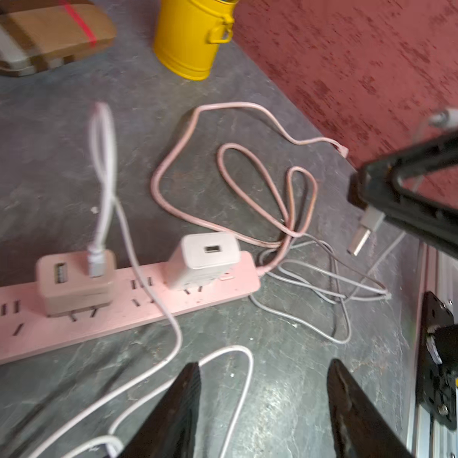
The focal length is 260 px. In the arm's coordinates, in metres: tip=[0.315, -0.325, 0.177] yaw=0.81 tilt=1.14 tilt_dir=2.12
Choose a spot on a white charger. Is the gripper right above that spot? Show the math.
White charger: at (206, 253)
Where the gripper would land: (166, 397)
Gap right in the picture ≈ -0.006 m, after correcting for the viewing angle (in raw pixels, the point is right of the landing spot)
Gap up in the picture ≈ 0.083 m
Picture right, in the arm's axes = (cos(yaw), sin(yaw)) = (cos(0.81), sin(0.81)) = (0.689, 0.724)
Picture up, in the arm's axes = (-sin(yaw), cos(yaw)) = (-0.724, 0.689)
Move = gap right · picture right + gap up · picture up = -0.006 · (0.689, 0.724) + 0.083 · (-0.724, 0.689) = (-0.064, 0.053) m
Goal = tip + move = (0.315, -0.325) + (-0.064, 0.053) = (0.251, -0.272) m
Distance to move = √((-0.064)² + 0.053²) = 0.083 m
Lined up (within 0.02 m)? 0.083 ≥ 0.02, so no
